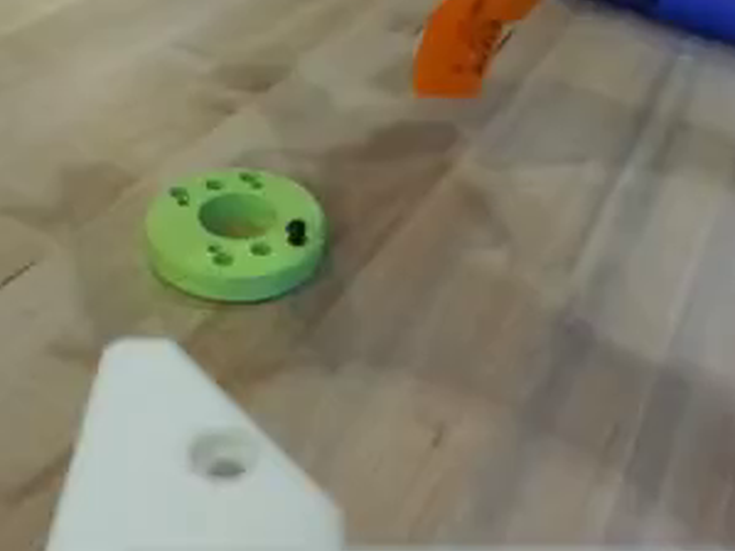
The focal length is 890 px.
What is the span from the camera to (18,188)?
47.3 centimetres

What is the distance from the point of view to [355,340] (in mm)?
412

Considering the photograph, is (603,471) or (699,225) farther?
(699,225)

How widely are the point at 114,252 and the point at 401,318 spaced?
147mm

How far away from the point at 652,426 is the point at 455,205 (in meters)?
0.169

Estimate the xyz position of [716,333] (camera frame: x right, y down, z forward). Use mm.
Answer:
(170, 28, 444)

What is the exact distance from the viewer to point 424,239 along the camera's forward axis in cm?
47.7

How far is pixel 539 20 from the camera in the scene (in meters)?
0.713

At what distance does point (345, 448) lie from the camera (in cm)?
36.3

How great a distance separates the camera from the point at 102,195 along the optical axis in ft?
1.564

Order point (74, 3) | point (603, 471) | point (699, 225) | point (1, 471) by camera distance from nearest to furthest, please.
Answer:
point (1, 471) → point (603, 471) → point (699, 225) → point (74, 3)

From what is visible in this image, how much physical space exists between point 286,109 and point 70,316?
22.1cm

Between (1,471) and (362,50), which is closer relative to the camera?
(1,471)

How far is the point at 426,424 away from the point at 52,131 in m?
0.292

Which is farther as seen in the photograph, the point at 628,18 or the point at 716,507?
the point at 628,18

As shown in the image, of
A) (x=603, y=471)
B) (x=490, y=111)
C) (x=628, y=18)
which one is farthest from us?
(x=628, y=18)

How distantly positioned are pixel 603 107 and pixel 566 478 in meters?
0.327

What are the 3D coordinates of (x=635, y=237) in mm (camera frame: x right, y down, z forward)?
(148, -21, 499)

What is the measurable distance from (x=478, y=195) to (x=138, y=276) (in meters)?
0.199

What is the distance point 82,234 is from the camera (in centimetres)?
44.9

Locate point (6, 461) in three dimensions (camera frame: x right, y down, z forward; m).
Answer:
(-0.138, 0.071, 0.341)

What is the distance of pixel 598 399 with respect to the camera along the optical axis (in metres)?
0.400

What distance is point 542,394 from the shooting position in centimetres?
39.9
